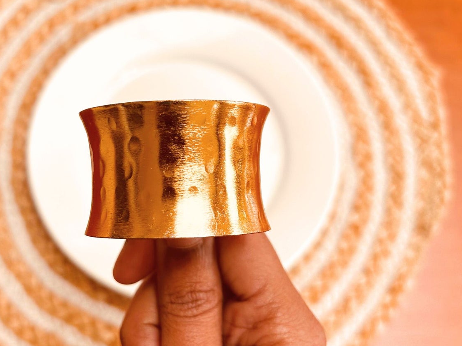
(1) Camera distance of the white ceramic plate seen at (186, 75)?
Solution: roughly 47.9 cm
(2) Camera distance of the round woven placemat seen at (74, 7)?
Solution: roughly 50.1 cm
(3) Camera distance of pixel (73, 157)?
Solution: roughly 46.4 cm
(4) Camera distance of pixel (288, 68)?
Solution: roughly 46.5 cm
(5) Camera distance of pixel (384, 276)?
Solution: roughly 48.7 cm
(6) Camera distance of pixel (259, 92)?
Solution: roughly 47.7 cm
